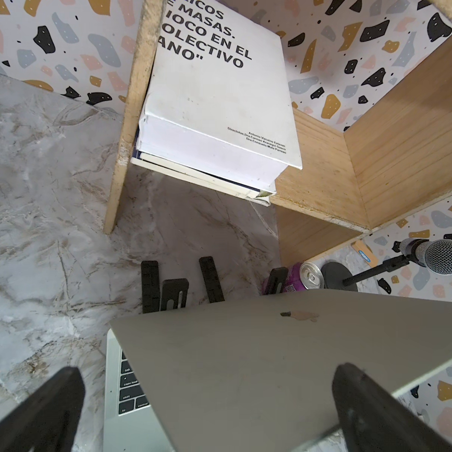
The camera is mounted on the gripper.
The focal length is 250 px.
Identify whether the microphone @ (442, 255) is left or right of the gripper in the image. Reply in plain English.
Looks like right.
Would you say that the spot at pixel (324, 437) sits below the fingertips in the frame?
Yes.
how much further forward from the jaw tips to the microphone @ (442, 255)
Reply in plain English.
25.9 centimetres in the pointing direction.
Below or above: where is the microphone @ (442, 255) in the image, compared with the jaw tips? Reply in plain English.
In the image, the microphone @ (442, 255) is above the jaw tips.
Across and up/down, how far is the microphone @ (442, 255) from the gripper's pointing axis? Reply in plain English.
It's 34.2 centimetres right and 10.4 centimetres down.
